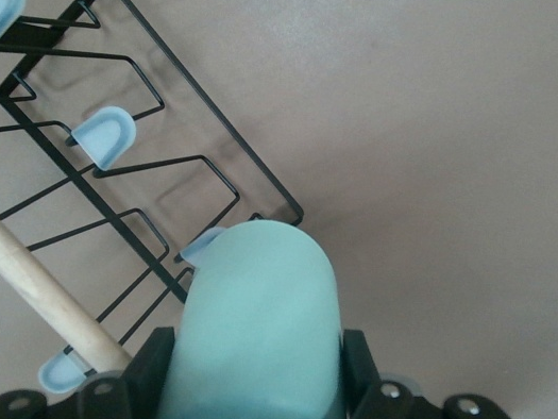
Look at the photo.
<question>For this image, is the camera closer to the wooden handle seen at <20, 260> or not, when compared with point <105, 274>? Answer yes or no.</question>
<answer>Yes</answer>
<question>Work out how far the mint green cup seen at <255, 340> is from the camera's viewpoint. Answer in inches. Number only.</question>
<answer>5.0</answer>
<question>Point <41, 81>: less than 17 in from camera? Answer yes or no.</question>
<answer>Yes</answer>
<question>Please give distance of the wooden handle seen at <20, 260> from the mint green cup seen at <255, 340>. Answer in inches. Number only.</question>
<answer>4.2</answer>
